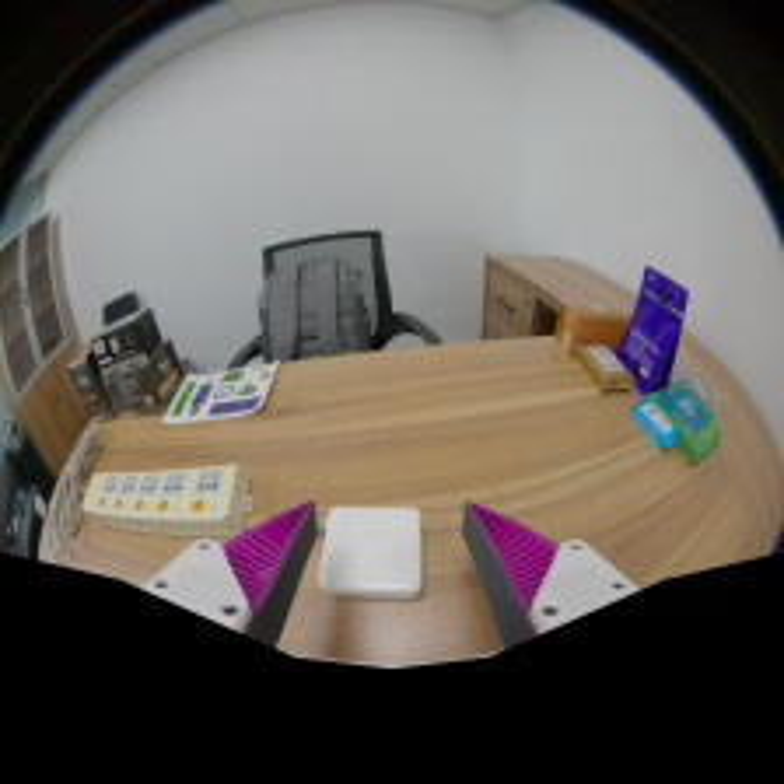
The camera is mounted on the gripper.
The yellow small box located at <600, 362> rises 3 centimeters from the table.
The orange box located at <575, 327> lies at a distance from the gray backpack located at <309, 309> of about 68 centimeters.
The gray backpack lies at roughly 83 centimeters from the camera.
